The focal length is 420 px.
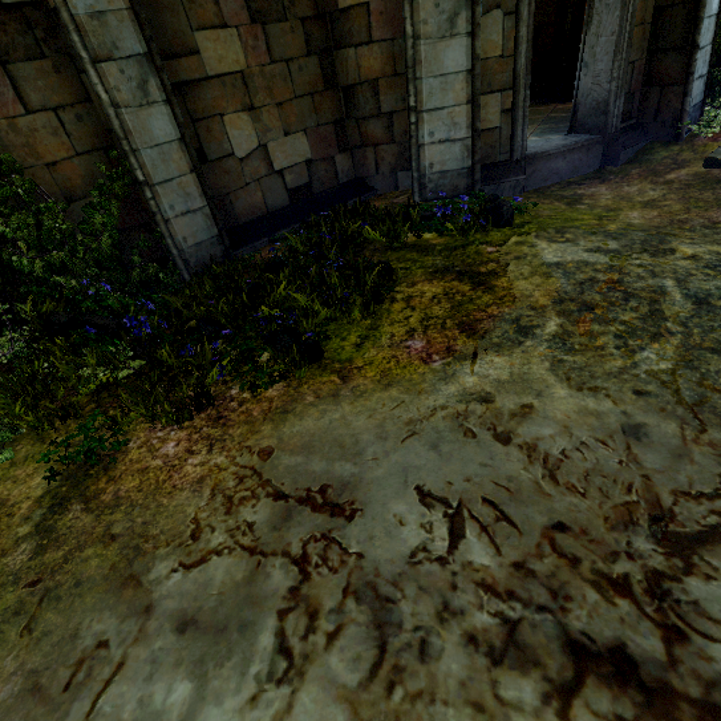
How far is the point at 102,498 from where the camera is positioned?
2.76 metres

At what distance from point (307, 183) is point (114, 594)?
20.2 feet

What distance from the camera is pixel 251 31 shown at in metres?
5.71

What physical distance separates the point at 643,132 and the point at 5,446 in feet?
33.1

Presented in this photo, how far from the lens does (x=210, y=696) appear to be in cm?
177

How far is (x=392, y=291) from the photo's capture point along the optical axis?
4267 mm

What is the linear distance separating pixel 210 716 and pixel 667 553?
7.17 feet

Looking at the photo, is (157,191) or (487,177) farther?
(487,177)

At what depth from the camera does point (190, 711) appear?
1.74 m

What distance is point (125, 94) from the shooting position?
457 centimetres

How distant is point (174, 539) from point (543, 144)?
828 cm

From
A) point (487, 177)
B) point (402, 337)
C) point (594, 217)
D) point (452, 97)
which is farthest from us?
point (487, 177)

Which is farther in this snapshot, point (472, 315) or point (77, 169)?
point (77, 169)

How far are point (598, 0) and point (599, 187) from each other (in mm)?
2767

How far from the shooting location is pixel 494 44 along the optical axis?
20.6 ft

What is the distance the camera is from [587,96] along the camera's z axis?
745cm

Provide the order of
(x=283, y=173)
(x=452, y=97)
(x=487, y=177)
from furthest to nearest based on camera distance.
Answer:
(x=487, y=177) > (x=283, y=173) > (x=452, y=97)

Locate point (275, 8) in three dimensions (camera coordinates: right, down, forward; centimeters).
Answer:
(-113, -465, 584)

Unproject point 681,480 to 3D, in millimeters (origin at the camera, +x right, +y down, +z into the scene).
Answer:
(1739, 651, 2289)

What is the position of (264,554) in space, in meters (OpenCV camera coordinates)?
(-0.52, 1.06, 2.28)

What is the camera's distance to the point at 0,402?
3.05 meters

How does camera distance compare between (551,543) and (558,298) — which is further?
(558,298)

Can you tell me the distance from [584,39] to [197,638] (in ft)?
30.9
